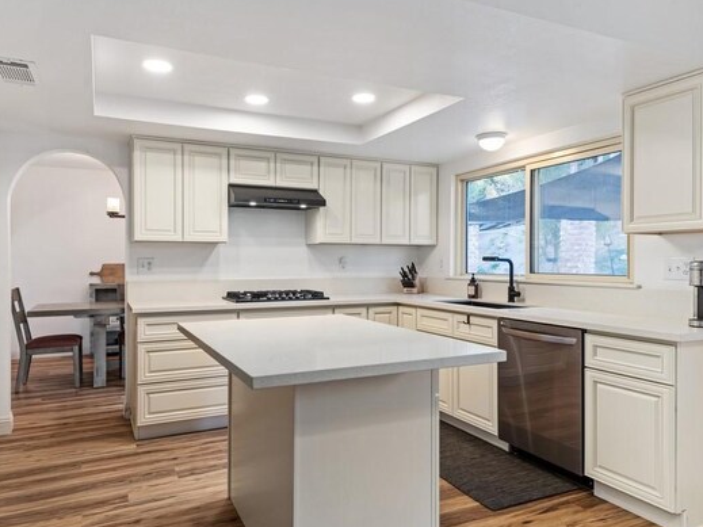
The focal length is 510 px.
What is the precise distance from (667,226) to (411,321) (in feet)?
6.75

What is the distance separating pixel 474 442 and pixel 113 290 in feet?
16.3

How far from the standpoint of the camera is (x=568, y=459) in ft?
9.15

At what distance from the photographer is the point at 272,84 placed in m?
3.12

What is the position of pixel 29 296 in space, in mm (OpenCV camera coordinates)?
(-4020, 405, 6314)

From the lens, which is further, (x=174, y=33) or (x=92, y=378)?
(x=92, y=378)

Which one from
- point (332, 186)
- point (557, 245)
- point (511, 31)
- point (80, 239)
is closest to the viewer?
point (511, 31)

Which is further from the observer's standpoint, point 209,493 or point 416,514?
point 209,493

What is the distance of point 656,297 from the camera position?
2942 millimetres

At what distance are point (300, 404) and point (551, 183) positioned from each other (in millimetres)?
2873

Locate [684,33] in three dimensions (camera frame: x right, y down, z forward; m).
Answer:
(1.46, -1.01, 2.27)

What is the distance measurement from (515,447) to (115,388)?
3739 millimetres

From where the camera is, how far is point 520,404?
310 cm

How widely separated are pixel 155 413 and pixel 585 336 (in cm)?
278

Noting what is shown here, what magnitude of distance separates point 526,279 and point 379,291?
1.50 meters

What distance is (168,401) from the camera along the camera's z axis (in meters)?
3.56

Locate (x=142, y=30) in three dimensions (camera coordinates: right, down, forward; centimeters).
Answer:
(-80, -90, 196)

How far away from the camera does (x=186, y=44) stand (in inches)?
82.1

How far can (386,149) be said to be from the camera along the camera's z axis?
4295 millimetres

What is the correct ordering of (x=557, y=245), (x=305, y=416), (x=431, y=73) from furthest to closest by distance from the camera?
(x=557, y=245) > (x=431, y=73) > (x=305, y=416)

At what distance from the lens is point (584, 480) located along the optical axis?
283cm

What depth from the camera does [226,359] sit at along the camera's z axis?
1707 millimetres
